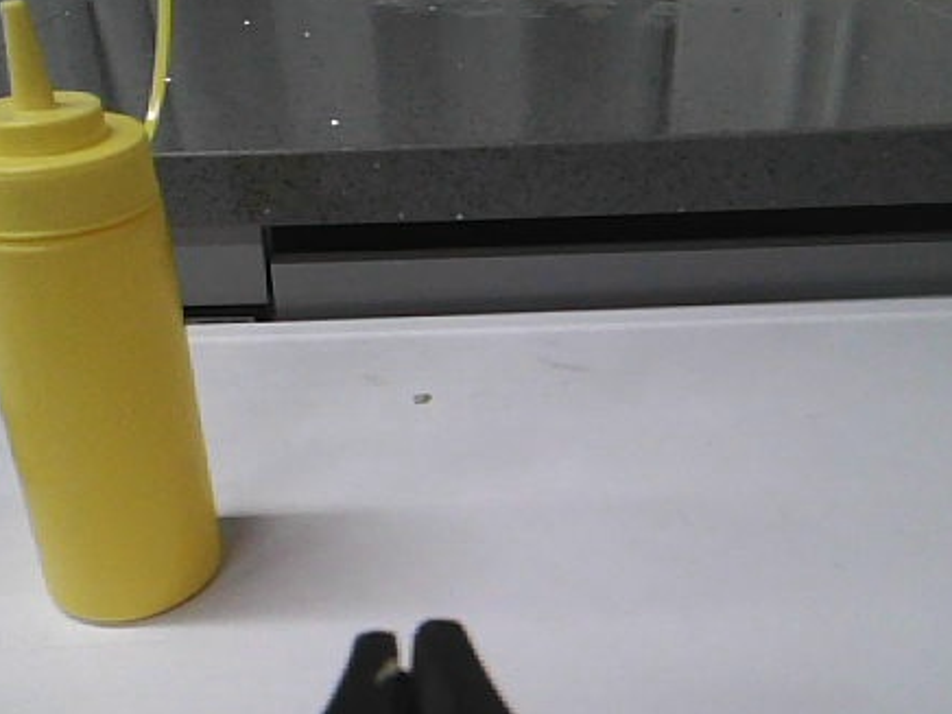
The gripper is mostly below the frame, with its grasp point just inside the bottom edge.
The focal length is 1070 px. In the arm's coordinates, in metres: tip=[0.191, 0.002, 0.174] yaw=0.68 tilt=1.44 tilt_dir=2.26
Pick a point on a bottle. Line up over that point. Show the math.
Bottle: pixel (49, 177)
Spot straight below the gripper: below the image
Gap right in the image: about -0.103 m
Gap up in the image: about 0.205 m
Image right, in the arm's axes = (cos(yaw), sin(yaw)) = (cos(0.68), sin(0.68)) = (0.778, 0.629)
Image up, in the arm's axes = (-sin(yaw), cos(yaw)) = (-0.629, 0.778)
Move = gap right * image right + gap up * image up = -0.103 * (0.778, 0.629) + 0.205 * (-0.629, 0.778) = (-0.209, 0.095) m
Goal = tip + move = (0.191, 0.002) + (-0.209, 0.095) = (-0.018, 0.097) m
Length of the move = sqrt((-0.209)^2 + 0.095^2) = 0.230 m
Lined up before the move (within 0.02 m)? 0.230 >= 0.02, so no
